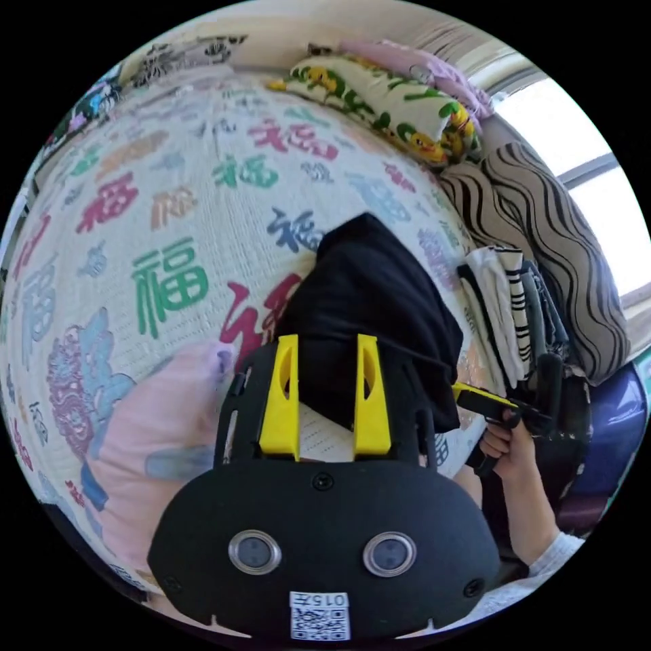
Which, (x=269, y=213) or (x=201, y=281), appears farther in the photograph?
(x=269, y=213)

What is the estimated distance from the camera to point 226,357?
6.73 inches

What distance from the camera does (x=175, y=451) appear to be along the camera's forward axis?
127mm

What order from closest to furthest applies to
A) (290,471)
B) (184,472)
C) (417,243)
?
1. (290,471)
2. (184,472)
3. (417,243)

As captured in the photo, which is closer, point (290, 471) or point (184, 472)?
point (290, 471)

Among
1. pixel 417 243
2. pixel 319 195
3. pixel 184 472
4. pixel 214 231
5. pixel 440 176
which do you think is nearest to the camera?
pixel 184 472

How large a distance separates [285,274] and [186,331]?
12.4 cm

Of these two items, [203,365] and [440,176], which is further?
[440,176]

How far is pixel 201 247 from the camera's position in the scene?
178 millimetres

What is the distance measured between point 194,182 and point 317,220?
20.0 cm

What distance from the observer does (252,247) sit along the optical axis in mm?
202

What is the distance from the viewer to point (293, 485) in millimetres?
45

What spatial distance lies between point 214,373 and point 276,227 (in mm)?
188

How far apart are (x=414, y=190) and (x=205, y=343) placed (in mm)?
623

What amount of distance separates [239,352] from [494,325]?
1.764ft

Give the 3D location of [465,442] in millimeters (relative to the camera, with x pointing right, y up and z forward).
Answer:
(294, -236, 300)

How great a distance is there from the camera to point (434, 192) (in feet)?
1.691

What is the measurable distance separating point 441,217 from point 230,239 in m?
0.597

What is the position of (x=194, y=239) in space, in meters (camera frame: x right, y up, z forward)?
(-0.156, 0.108, 0.175)

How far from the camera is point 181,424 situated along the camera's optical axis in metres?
0.139

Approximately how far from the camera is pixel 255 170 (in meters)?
0.226

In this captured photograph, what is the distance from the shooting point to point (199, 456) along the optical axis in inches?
5.38

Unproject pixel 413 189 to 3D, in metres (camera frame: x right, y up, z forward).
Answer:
(0.250, 0.413, 0.431)
